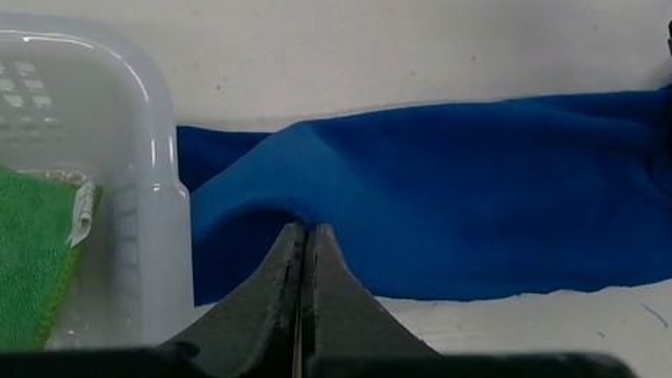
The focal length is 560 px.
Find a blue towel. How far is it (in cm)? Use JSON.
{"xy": [557, 191], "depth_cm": 34.5}
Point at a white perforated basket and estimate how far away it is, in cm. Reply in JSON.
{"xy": [39, 94], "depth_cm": 22.1}
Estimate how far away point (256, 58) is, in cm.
32.2
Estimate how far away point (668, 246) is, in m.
0.359
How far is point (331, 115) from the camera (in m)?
0.329
